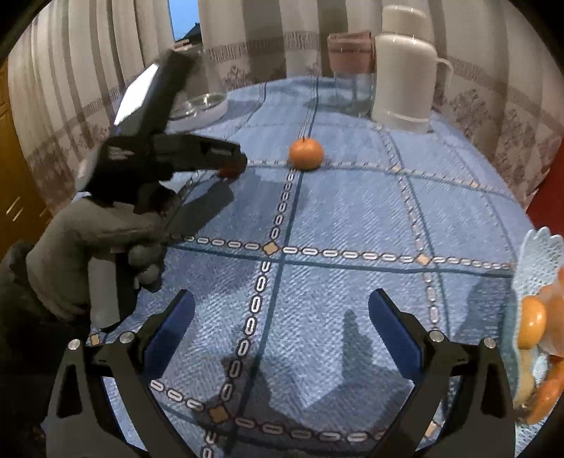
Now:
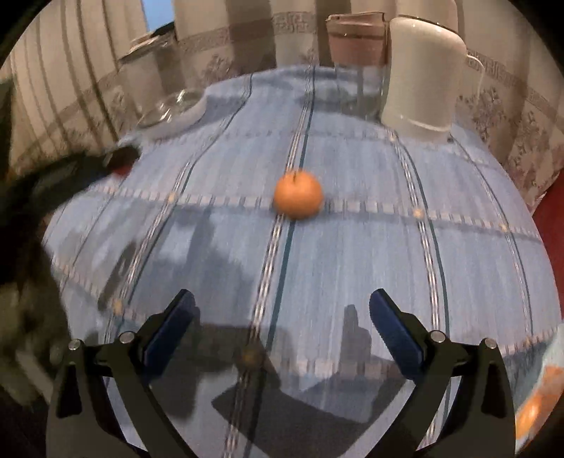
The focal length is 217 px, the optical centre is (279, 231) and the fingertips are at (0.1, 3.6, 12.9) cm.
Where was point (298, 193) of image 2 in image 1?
[306, 149]
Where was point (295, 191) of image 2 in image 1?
[304, 147]
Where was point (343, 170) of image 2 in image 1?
[339, 145]
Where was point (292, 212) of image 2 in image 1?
[302, 164]
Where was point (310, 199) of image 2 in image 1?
[315, 154]
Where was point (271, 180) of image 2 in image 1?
[285, 151]
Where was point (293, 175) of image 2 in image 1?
[302, 139]
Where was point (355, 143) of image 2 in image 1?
[349, 130]
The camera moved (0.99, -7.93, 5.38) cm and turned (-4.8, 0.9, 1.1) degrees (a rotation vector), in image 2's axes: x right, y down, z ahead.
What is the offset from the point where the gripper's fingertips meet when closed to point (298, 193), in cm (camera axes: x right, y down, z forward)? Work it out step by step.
Match in image 1: (306, 149)
Lens distortion: too large to triangulate
Depth by eye: about 16.1 cm
Right of the camera = (x - centre x) * depth / focal length = (298 - 279) * 16.1 / 217 = 1.4 cm
Down from the camera = (y - centre y) * depth / focal length = (193 - 231) * 16.1 / 217 = -2.8 cm
Offset = (right, down, depth) - fingertips = (1.4, -2.8, 16.1) - (0.1, 3.6, 12.9) = (1.3, -6.4, 3.2) cm
Between the fingers? no
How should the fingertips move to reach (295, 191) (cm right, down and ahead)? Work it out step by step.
Match in image 1: (304, 147)
Lens distortion: too large to triangulate
Depth by eye: about 16.1 cm
Right of the camera = (x - centre x) * depth / focal length = (295 - 279) * 16.1 / 217 = 1.2 cm
Down from the camera = (y - centre y) * depth / focal length = (191 - 231) * 16.1 / 217 = -3.0 cm
Offset = (right, down, depth) - fingertips = (1.2, -3.0, 16.1) - (0.1, 3.6, 12.9) = (1.1, -6.6, 3.2) cm
Between the fingers? no
